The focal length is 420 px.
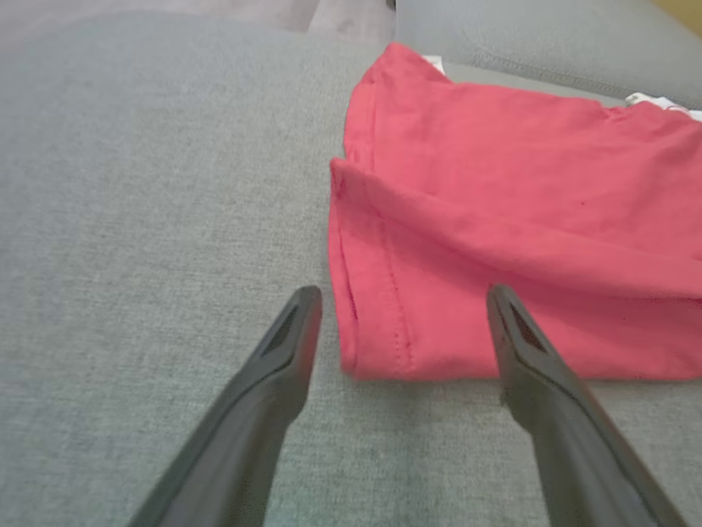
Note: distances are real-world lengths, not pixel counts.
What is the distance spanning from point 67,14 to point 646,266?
1483 millimetres

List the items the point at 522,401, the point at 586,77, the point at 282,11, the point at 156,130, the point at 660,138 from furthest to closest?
the point at 282,11
the point at 586,77
the point at 660,138
the point at 156,130
the point at 522,401

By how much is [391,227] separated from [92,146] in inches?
5.83

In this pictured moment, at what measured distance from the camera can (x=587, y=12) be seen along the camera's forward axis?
592mm

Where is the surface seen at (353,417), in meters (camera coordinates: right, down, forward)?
(0.001, 0.049, 0.131)

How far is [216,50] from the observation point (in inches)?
11.72

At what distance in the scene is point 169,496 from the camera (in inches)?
2.31

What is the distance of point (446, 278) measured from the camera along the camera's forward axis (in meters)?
0.16

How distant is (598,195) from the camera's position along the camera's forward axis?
209mm

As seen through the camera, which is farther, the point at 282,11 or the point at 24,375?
the point at 282,11

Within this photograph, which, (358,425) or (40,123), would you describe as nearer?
(358,425)

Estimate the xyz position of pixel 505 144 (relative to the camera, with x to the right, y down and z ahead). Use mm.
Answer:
(91, -71, 237)

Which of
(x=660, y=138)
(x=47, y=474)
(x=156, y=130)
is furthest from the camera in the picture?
(x=660, y=138)

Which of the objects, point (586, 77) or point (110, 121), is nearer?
point (110, 121)

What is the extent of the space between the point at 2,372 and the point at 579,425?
0.520ft

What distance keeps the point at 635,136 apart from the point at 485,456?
257 mm

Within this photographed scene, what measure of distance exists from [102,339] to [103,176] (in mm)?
86

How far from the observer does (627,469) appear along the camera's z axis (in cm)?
5.5

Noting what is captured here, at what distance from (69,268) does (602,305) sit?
203 mm

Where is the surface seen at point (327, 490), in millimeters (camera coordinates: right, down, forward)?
(-7, 65, 119)

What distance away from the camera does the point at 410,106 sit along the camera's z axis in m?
0.24

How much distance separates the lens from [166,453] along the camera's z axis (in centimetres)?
12.2

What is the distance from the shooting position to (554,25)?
53.7cm
